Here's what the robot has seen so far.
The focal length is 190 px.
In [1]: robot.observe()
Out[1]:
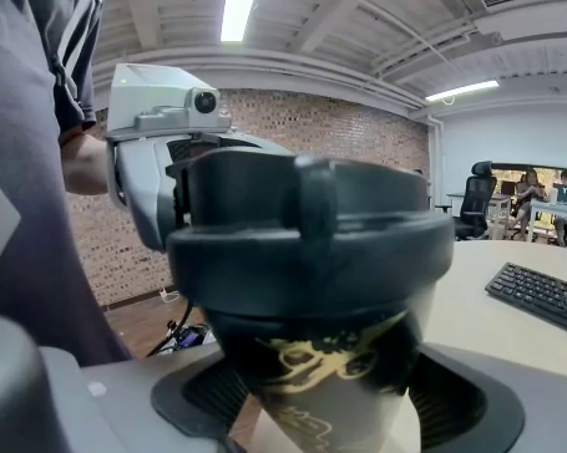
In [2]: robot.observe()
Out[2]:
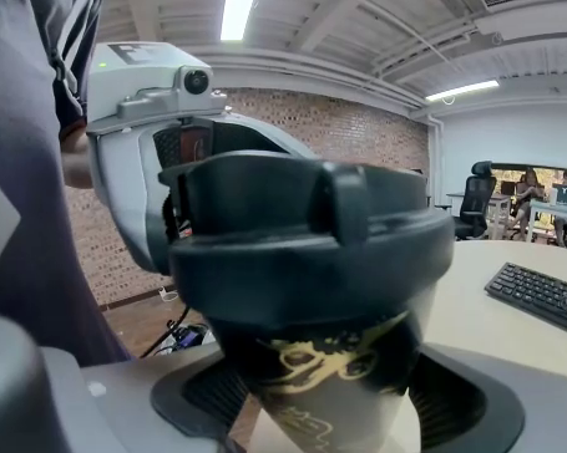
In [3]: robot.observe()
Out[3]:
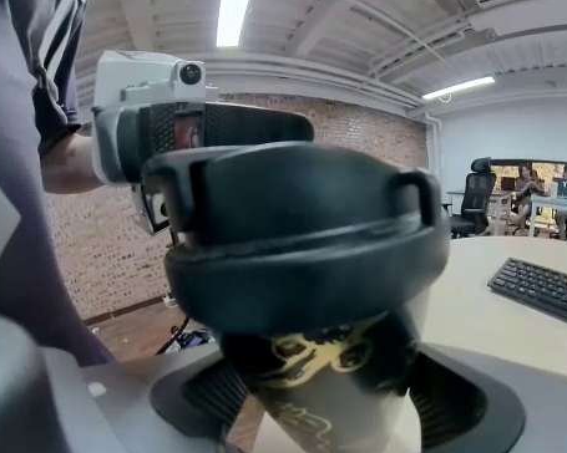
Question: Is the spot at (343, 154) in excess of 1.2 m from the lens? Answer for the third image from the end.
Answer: Yep.

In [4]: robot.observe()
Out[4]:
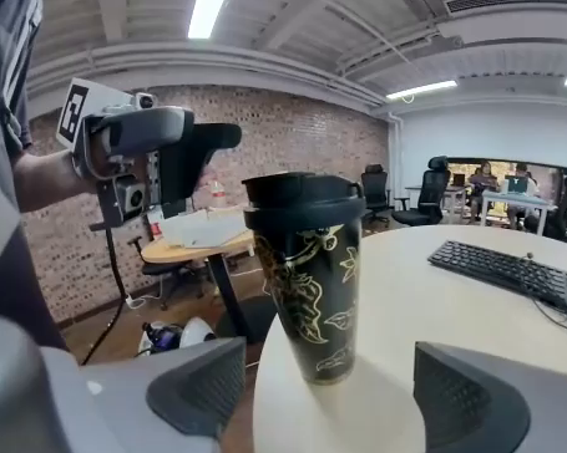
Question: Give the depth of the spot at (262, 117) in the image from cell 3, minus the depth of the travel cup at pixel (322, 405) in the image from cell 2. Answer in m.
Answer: 0.08

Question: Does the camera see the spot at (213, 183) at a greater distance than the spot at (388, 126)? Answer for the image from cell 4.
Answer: Nope.

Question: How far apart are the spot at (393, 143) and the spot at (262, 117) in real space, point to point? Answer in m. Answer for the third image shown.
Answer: 3.68

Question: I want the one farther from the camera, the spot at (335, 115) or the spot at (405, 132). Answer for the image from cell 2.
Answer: spot at (405, 132)

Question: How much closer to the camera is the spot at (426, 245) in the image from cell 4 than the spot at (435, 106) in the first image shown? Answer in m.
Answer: 1.98

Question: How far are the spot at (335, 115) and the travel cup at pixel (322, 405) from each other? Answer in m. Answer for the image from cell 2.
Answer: 3.09

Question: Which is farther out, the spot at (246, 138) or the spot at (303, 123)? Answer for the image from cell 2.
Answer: spot at (303, 123)

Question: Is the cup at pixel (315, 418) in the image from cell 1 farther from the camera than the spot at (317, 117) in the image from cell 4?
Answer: Nope.

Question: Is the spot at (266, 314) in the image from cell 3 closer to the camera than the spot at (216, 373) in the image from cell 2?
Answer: Yep.

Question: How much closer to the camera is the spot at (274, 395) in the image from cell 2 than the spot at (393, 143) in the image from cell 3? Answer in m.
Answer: 2.85

